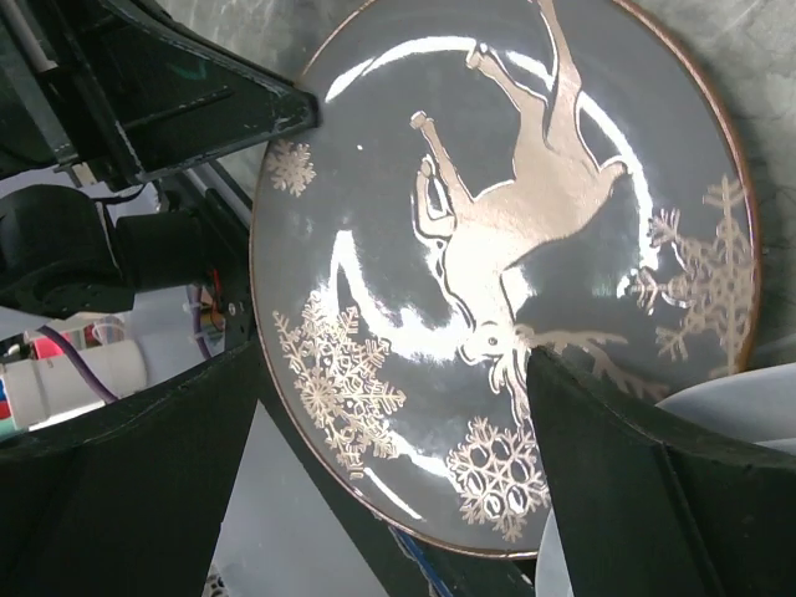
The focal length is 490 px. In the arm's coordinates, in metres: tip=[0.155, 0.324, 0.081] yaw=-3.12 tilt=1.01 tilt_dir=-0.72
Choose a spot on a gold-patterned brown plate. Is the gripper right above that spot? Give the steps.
Gold-patterned brown plate: at (520, 179)
Spot straight below the gripper: (498, 322)
Error right in the image ≈ 0.001 m
Error up in the image ≈ 0.052 m
Image right, in the arm's axes = (cos(yaw), sin(yaw)) = (cos(-3.12), sin(-3.12)) = (-1.000, -0.022)
Image up, in the arm's axes = (-sin(yaw), cos(yaw)) = (0.022, -1.000)
Move = error right · image right + error up · image up = 0.001 · (-1.000, -0.022) + 0.052 · (0.022, -1.000) = (0.000, -0.052) m
Goal = tip + move = (0.155, 0.324) + (0.000, -0.052) = (0.155, 0.272) m
Distance to move = √(0.000² + (-0.052)²) = 0.052 m
Lined up (within 0.02 m)? 0.052 ≥ 0.02, so no
